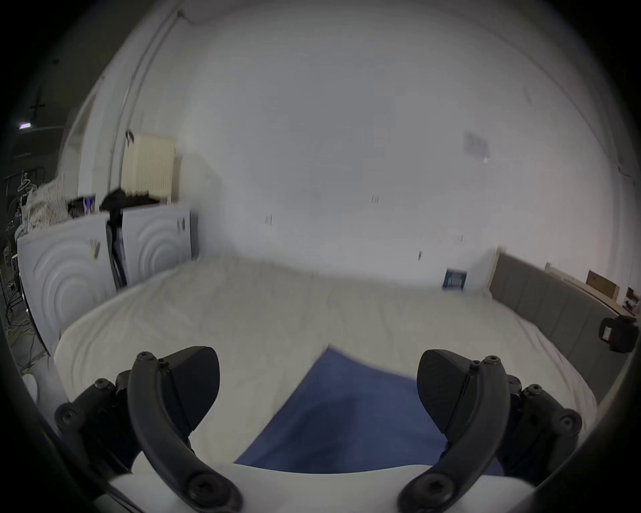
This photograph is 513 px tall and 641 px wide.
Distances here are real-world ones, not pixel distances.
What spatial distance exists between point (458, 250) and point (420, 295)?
1.482 feet

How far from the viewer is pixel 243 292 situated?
0.761m

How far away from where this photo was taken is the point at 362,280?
1.084 m

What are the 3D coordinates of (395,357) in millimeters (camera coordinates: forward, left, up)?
(487, -220, -296)

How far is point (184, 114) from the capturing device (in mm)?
1051

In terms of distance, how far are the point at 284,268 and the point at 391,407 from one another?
0.914 metres

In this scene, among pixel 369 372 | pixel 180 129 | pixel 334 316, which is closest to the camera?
pixel 369 372

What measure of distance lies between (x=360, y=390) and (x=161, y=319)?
64.8 cm

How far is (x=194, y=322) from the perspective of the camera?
50.8cm

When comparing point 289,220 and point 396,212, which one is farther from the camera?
point 289,220

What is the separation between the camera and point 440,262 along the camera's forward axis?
108.4 cm

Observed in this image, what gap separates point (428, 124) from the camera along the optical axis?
34.21 inches

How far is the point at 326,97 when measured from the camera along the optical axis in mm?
919

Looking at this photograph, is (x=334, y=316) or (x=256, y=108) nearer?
(x=334, y=316)

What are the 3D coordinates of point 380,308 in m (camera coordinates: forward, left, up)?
(0.779, -0.259, -0.218)

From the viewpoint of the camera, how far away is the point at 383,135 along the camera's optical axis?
0.945 meters

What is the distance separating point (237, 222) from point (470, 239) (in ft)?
5.223

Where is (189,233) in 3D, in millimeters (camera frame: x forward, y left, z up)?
(1165, 955, 177)

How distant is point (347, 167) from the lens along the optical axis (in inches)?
40.76

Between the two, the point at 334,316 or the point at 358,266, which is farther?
the point at 358,266

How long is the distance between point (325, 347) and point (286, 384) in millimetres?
171

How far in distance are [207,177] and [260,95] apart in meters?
0.708

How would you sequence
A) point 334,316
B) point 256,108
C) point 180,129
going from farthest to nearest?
1. point 180,129
2. point 256,108
3. point 334,316
